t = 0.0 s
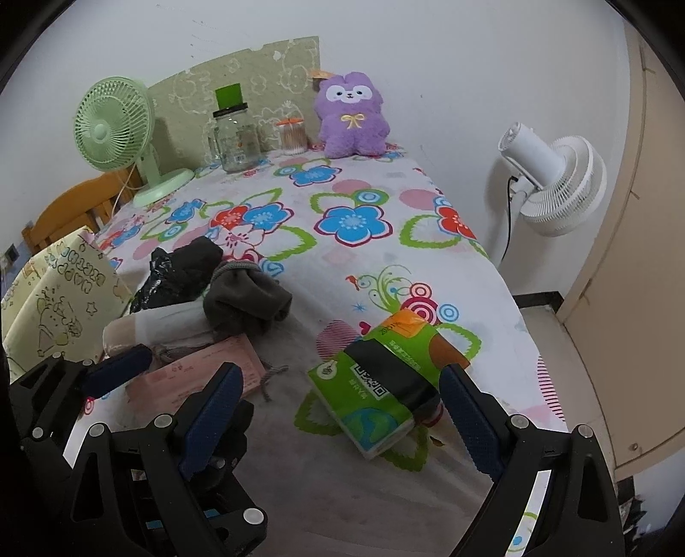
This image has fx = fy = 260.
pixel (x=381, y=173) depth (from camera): 379 millimeters.
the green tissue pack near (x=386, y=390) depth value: 119 millimeters.
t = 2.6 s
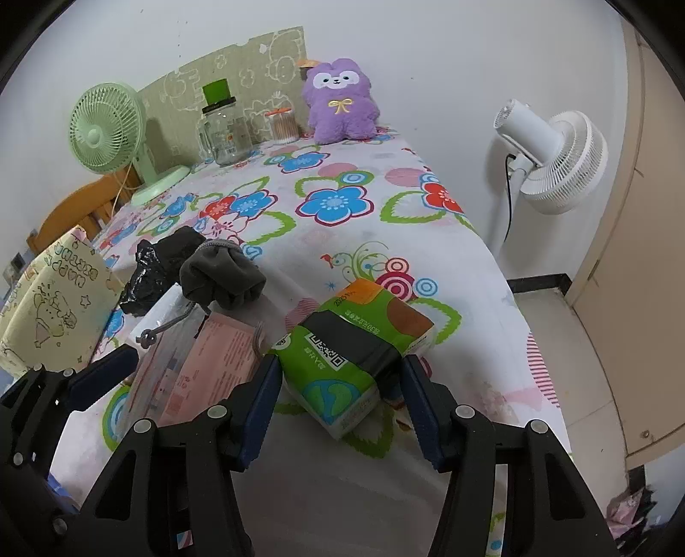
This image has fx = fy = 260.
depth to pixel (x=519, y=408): 106 millimeters.
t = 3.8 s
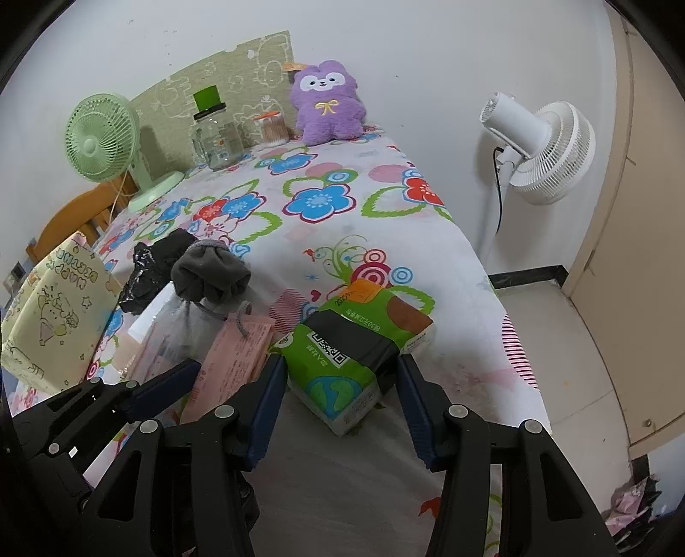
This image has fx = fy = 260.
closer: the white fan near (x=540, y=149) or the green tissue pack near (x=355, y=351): The green tissue pack.
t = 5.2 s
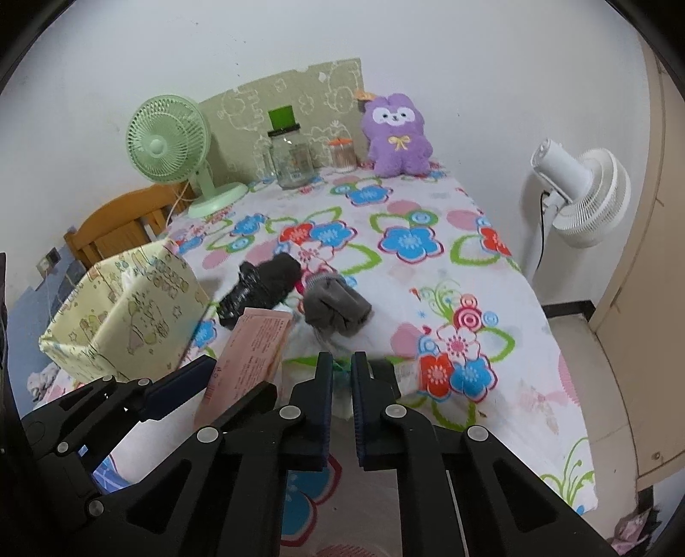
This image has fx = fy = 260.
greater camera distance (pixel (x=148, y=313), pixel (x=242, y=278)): Pixel (x=242, y=278).
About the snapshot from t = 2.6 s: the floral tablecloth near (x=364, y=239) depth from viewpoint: 215 millimeters.
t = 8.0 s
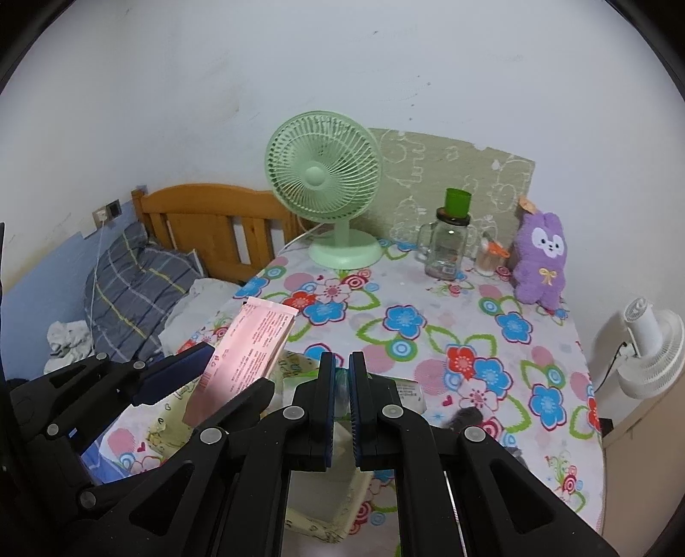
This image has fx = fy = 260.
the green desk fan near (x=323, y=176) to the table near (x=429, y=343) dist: 321 millimeters.
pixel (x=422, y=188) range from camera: 574 millimeters.
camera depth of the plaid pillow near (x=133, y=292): 757 millimeters.
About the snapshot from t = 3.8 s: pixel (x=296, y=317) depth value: 172 millimeters.
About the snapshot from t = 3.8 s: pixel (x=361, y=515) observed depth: 88 millimeters.
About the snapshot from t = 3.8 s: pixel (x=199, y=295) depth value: 169 millimeters.
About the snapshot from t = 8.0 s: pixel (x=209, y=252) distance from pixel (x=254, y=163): 418 millimeters.
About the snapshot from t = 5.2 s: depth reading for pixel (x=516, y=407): 149 millimeters.
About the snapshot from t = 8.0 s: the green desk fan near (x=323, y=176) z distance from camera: 408 millimeters.
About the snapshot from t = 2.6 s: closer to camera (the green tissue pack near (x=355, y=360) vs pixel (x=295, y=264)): The green tissue pack near (x=355, y=360).
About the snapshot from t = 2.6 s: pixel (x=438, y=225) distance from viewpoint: 217 millimeters.
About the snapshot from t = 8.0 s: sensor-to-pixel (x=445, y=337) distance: 406 millimeters.
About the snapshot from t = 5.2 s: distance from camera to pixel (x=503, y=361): 179 millimeters.
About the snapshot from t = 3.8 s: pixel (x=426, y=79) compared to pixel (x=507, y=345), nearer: Pixel (x=507, y=345).
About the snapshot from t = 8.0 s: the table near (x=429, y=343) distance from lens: 397 millimeters.
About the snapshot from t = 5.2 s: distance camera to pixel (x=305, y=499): 133 millimeters.
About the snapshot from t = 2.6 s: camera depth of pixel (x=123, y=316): 200 millimeters.
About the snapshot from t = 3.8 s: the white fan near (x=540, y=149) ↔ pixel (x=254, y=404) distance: 656 millimeters.
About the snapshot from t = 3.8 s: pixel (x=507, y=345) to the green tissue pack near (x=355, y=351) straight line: 93 millimeters.
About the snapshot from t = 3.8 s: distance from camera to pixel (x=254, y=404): 81 millimeters.
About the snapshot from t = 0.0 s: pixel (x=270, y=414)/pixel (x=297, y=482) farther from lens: Pixel (x=270, y=414).
